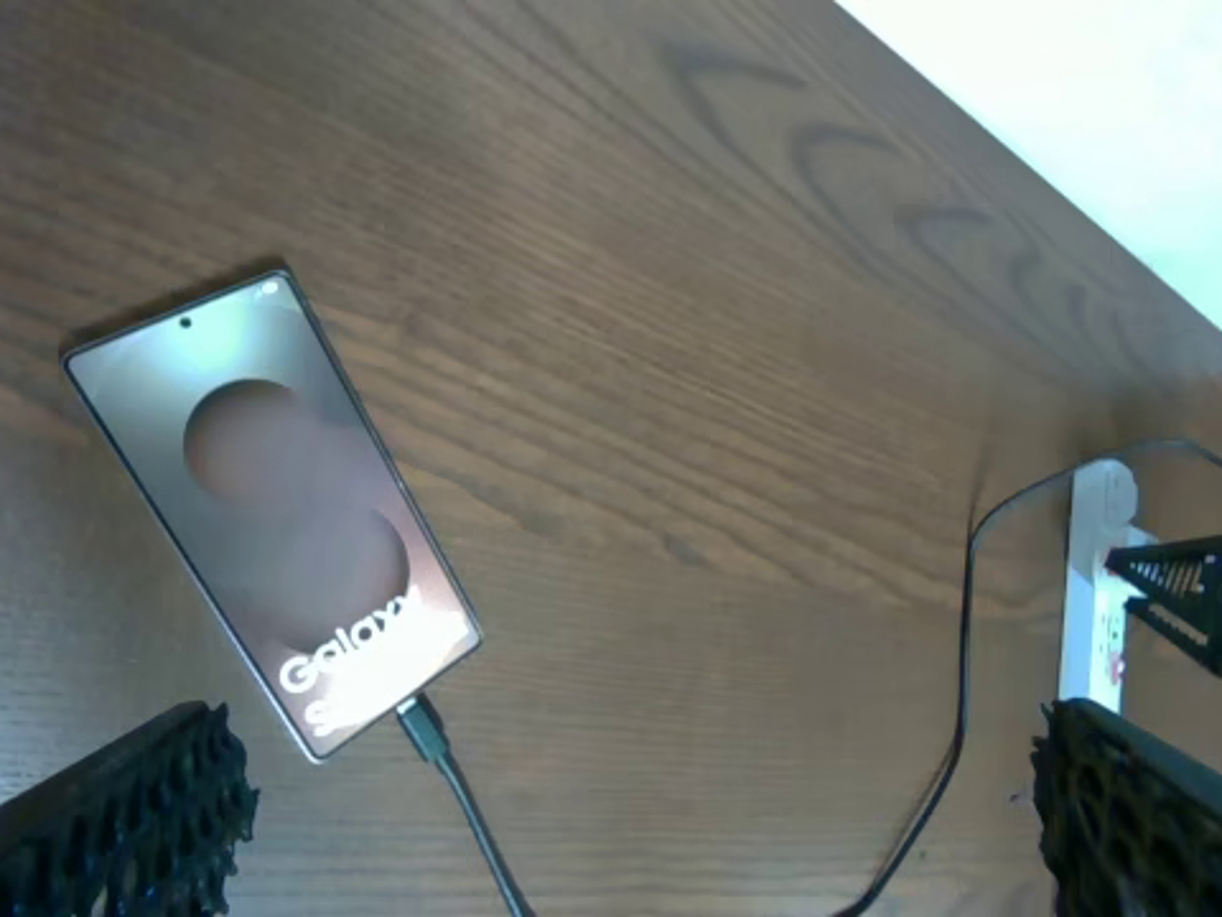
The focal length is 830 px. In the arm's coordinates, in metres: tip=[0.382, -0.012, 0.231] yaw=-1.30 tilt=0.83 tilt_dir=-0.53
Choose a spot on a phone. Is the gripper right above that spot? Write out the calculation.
Phone: at (212, 385)
Where the gripper would land: (205, 600)
Error right in the picture ≈ -0.002 m
Error up in the picture ≈ 0.072 m
Picture right, in the arm's axes = (cos(yaw), sin(yaw)) = (cos(-1.30), sin(-1.30)) = (0.267, -0.964)
Picture up, in the arm's axes = (-sin(yaw), cos(yaw)) = (0.964, 0.267)
Move = error right × picture right + error up × picture up = -0.002 × (0.267, -0.964) + 0.072 × (0.964, 0.267) = (0.069, 0.021) m
Goal = tip + move = (0.382, -0.012) + (0.069, 0.021) = (0.451, 0.009) m
Length of the move = √(0.069² + 0.021²) = 0.072 m
Lined up (within 0.02 m)? 0.072 ≥ 0.02, so no
